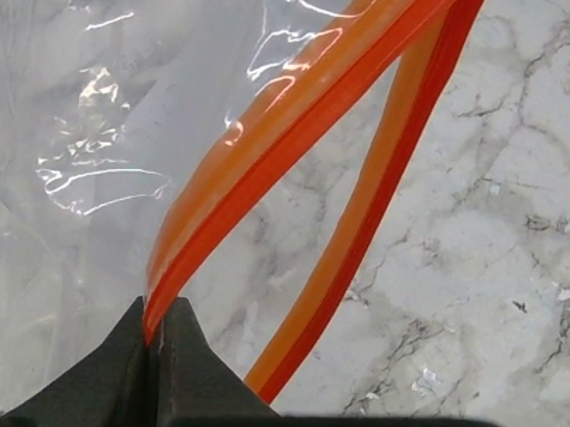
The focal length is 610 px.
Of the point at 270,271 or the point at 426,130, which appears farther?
the point at 426,130

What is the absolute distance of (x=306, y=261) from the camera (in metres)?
0.335

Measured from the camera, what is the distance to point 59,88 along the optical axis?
332 mm

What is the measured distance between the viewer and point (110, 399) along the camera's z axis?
0.264 ft

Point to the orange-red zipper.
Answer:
(346, 42)

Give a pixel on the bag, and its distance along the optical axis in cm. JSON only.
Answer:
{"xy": [64, 71], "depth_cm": 33.5}

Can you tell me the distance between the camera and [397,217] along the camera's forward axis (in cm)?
34.8

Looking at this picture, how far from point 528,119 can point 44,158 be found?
0.274m

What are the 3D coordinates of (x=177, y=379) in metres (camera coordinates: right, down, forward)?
(-0.016, 0.025, 0.090)

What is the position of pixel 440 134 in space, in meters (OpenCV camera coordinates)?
(0.086, -0.044, 0.362)

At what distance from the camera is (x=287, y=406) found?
31.7 cm

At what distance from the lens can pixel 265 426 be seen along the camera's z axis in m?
0.034

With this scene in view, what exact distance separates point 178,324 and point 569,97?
1.081ft

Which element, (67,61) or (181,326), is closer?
(181,326)

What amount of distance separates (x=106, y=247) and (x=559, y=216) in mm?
249

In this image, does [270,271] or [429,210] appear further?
[429,210]

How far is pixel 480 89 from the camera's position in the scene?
0.372m

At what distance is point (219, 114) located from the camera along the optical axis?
0.348 meters

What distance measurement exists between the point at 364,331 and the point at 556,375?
104 millimetres
